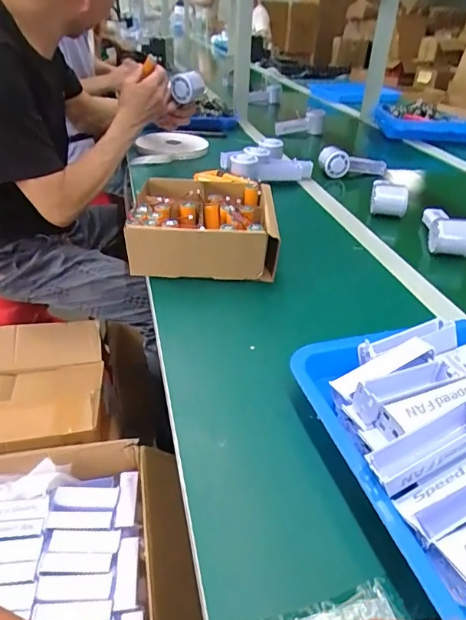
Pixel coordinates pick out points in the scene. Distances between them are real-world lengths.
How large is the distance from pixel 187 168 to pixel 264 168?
26.9 cm

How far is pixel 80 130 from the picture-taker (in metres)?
1.813

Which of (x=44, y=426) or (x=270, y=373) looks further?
(x=44, y=426)

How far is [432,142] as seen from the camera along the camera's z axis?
1474 millimetres

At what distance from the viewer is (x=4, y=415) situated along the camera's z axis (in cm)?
95.0

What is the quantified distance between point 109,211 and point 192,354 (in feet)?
3.266

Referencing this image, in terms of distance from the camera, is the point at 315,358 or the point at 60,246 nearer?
the point at 315,358

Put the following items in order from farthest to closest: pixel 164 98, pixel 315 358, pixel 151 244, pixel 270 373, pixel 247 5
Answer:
1. pixel 247 5
2. pixel 164 98
3. pixel 270 373
4. pixel 151 244
5. pixel 315 358

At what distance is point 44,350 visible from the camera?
1102 millimetres

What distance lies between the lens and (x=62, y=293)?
1065 mm

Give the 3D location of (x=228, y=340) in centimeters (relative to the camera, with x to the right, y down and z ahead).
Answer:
(-0.7, 4.5, 69.2)

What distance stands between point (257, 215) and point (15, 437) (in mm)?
677

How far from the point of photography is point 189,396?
73.7 cm

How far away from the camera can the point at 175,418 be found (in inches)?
28.89

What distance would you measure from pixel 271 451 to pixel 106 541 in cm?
28.7

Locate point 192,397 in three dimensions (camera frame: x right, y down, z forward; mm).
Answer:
(-64, 140, 736)

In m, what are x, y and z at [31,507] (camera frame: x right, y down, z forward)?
(-0.324, 0.319, 0.746)

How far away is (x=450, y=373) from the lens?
42.0cm

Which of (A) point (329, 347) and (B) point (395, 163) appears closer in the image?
(A) point (329, 347)

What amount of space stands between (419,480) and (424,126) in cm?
132.3

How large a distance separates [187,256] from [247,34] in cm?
109.7

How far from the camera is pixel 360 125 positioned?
170.3 centimetres

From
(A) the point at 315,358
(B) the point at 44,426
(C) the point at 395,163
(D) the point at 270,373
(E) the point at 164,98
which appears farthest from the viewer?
(C) the point at 395,163
